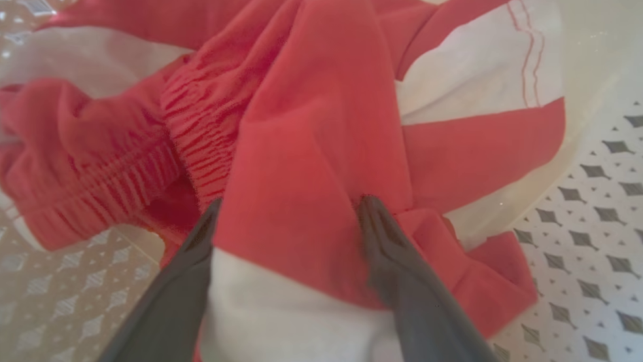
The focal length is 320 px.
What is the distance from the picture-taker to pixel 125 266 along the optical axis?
150mm

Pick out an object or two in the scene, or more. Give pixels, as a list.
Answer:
- soft bright red clothing (308,104)

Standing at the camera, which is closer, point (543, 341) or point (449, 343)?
point (449, 343)

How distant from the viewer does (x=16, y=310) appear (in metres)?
0.11

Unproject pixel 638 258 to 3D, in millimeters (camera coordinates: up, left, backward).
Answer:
(-26, -107, -110)

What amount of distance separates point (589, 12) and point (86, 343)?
0.25m

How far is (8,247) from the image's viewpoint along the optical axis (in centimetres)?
11.1

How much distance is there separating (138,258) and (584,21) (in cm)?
23.2

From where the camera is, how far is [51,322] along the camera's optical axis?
0.380 feet

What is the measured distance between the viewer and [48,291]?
0.393ft

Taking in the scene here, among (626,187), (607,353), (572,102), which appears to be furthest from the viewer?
(572,102)

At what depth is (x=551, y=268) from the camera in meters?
0.13

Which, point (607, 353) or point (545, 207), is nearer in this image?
point (607, 353)

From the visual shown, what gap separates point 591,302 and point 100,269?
7.73 inches

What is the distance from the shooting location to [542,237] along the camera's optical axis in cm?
14.1

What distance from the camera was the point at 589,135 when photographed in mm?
144

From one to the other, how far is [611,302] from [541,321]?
0.077 feet

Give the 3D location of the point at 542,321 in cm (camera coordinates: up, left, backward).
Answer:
(-5.2, -8.2, -12.2)
